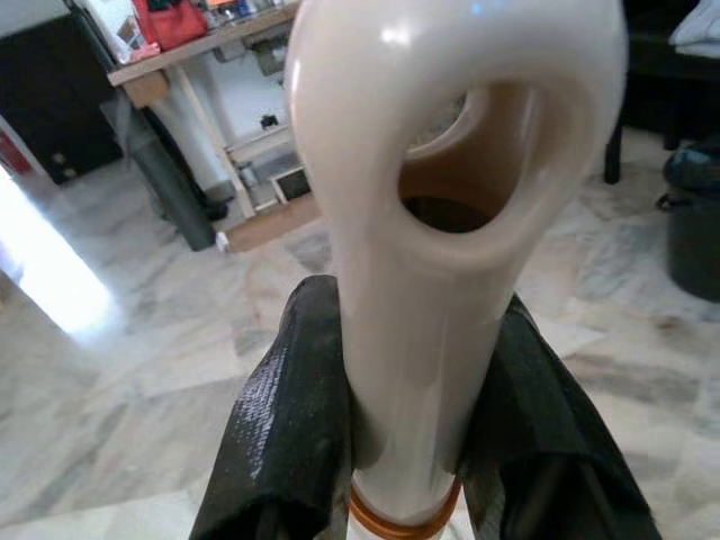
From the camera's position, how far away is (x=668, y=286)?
1020 millimetres

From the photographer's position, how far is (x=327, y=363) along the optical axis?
0.063 meters

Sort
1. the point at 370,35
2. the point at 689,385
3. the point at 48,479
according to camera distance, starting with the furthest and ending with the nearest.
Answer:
the point at 48,479, the point at 689,385, the point at 370,35

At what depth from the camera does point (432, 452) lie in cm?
7.0

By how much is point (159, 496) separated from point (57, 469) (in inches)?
13.64

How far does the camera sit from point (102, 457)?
1101 mm

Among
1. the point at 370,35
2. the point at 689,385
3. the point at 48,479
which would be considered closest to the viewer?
the point at 370,35

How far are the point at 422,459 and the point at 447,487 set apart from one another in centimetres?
1.5

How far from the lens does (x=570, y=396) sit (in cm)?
6.3

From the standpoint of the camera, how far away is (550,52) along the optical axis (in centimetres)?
4.9

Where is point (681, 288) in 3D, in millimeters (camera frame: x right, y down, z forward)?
(694, 45, 1003)

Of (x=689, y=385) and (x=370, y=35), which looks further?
(x=689, y=385)

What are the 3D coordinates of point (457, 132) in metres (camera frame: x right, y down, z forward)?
(0.013, -0.019, 0.065)

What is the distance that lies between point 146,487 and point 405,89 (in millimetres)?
1174

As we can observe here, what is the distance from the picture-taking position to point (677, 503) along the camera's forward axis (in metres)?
0.756

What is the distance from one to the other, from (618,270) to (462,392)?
47.03 inches

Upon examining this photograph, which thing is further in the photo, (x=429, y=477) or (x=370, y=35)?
(x=429, y=477)

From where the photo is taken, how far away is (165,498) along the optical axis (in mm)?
958

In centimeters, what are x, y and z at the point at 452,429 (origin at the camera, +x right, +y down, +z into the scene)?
(1.3, 2.4, 6.8)

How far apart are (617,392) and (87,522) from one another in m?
1.123

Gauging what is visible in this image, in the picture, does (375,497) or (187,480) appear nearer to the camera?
(375,497)

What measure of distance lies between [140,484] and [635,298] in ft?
3.854

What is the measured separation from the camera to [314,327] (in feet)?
0.222
